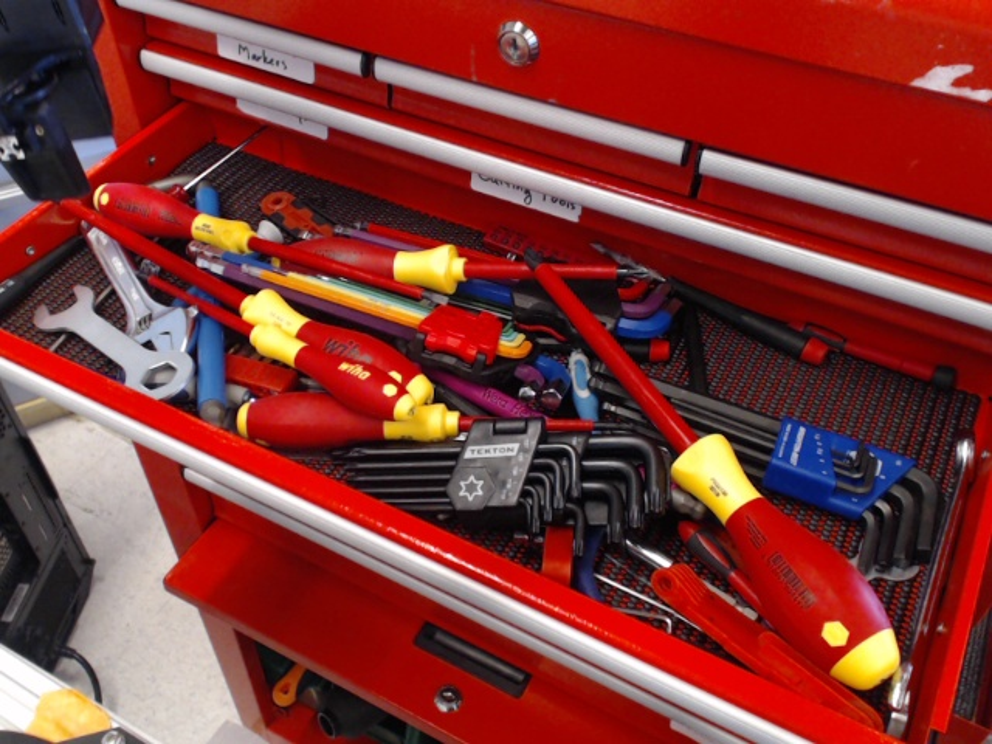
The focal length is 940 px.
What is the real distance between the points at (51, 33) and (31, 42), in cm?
1.0
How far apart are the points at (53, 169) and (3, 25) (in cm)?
6.0
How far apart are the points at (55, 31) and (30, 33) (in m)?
0.010
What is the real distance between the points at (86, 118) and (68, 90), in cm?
1.5
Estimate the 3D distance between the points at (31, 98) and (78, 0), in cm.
4.7
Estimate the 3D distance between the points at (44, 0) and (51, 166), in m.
0.069
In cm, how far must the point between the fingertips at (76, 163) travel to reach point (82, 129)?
2.7
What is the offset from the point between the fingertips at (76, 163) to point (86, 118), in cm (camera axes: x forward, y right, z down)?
1.4, -0.2, -2.5
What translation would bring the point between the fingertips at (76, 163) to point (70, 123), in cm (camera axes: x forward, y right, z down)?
1.4, -0.9, -2.3
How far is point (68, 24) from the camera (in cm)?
38.6
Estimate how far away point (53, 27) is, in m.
0.386
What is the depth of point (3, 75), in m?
0.376
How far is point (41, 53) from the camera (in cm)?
38.6
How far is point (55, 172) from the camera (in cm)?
41.3
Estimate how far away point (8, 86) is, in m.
0.369
